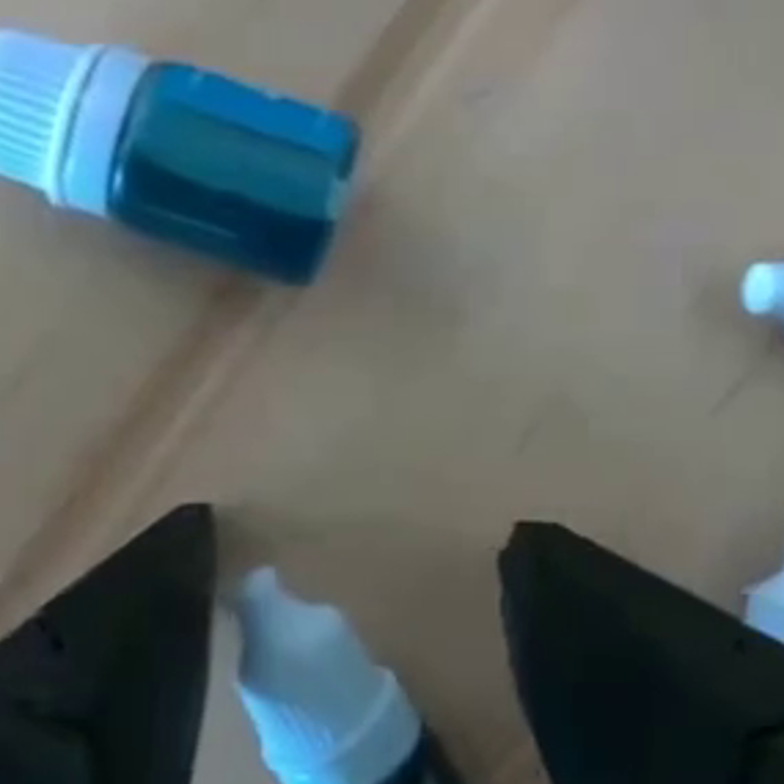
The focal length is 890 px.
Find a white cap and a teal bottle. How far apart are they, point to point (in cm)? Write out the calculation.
White cap: pixel (334, 713), depth ~ 9.5 cm
Teal bottle: pixel (155, 147), depth ~ 8.8 cm
Difference across the image ~ 6.2 cm
Depth difference = 9.5 - 8.8 = 0.7 cm
Total distance = sqrt(difference across the image**2 + depth difference**2) = sqrt(6.2**2 + 0.7**2) = 6.2 cm
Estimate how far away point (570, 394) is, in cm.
11.0
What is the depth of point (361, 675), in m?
0.10
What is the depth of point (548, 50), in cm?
10.6
